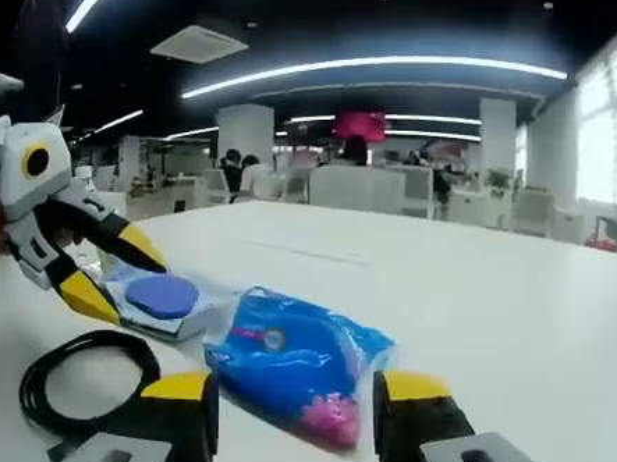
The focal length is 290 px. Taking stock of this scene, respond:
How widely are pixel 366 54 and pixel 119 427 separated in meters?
4.412

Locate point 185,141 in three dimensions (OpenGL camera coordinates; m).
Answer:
(-2.272, 1.709, -5.049)

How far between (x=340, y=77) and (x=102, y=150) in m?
4.787

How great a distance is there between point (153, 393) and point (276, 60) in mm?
4596

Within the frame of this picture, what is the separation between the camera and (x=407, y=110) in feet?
16.281

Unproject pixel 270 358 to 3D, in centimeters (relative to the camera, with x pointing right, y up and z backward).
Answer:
(-2.5, -8.8, -19.1)

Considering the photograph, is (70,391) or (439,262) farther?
(439,262)

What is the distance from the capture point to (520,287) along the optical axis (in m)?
0.392

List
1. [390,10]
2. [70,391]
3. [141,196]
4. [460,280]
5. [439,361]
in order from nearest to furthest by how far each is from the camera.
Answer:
[70,391]
[439,361]
[460,280]
[390,10]
[141,196]

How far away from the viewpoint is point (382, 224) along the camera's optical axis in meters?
0.842

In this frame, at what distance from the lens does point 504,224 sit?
2.699 m

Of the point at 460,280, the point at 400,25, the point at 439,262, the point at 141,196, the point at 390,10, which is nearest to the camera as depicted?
the point at 460,280

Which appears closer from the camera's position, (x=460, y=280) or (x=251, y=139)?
(x=460, y=280)

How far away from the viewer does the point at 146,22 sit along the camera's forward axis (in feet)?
7.775

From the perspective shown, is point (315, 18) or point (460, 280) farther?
point (315, 18)

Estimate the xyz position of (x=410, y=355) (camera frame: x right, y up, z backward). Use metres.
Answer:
(0.095, -0.113, -0.245)

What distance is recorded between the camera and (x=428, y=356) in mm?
240

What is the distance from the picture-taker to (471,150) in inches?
194.54

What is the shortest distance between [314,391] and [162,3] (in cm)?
343.4

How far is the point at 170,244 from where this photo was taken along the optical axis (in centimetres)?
57.5

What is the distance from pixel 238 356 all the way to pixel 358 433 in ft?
0.330

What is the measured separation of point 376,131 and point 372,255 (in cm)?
310.6

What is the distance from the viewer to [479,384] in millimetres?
194
